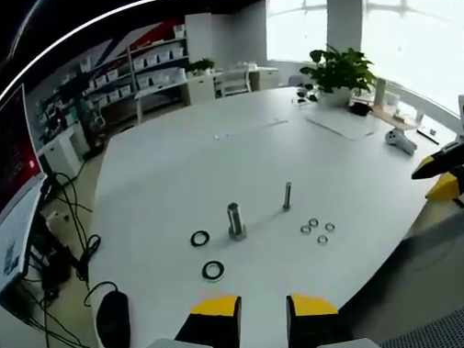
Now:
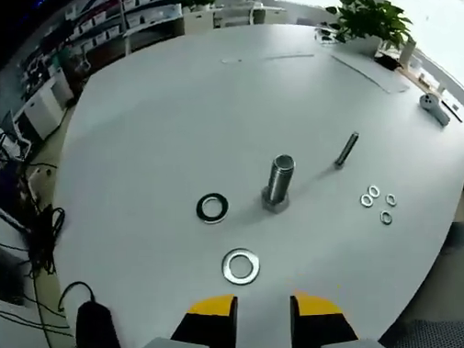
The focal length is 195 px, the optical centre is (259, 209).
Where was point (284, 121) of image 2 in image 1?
[252, 182]
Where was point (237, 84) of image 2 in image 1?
[223, 156]
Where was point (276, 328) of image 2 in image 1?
hidden
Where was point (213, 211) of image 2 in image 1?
[200, 240]
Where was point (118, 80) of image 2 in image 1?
[136, 147]
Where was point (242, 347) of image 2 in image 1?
hidden
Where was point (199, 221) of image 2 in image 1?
[191, 247]
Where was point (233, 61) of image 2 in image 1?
[223, 136]
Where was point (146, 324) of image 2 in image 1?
[151, 307]
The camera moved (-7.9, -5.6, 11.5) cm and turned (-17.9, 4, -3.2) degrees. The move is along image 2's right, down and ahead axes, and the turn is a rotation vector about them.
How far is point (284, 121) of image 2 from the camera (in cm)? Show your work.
Same point in image 1: (252, 182)
Lens distortion: too large to triangulate
Depth ~ 28.7 cm
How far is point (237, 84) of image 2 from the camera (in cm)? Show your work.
Same point in image 1: (223, 156)
Lens distortion: too large to triangulate
Depth ~ 33.7 cm
